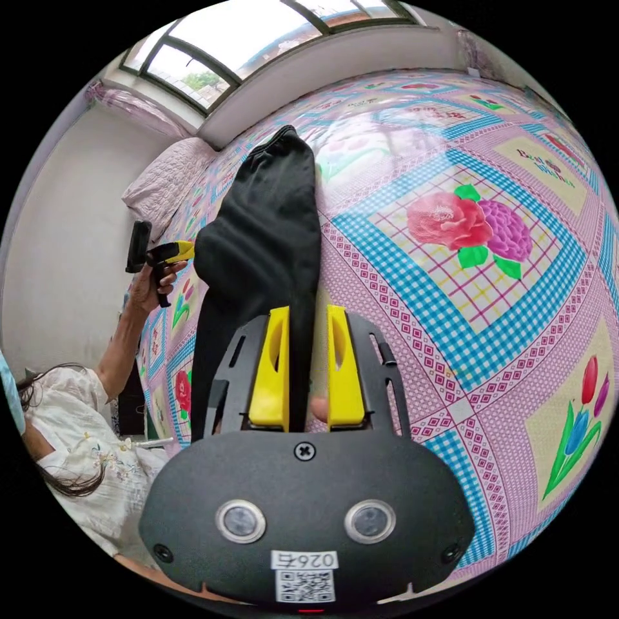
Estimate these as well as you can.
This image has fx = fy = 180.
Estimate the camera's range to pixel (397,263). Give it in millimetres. approx. 164 mm
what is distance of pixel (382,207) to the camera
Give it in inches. approx. 7.4 in
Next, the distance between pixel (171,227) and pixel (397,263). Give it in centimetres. approx. 151.0 cm
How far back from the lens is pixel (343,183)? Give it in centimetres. approx. 23.1 cm
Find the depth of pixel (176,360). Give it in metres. approx. 0.369 m
